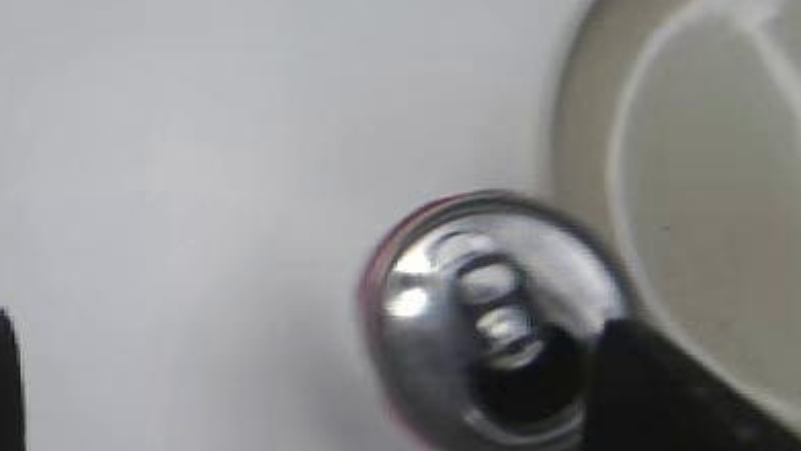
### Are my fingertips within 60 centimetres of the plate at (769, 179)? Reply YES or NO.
YES

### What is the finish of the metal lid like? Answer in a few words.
Shiny, with bright reflections

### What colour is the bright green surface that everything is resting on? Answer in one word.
White

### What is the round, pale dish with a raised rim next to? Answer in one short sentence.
It is next to a drink can.

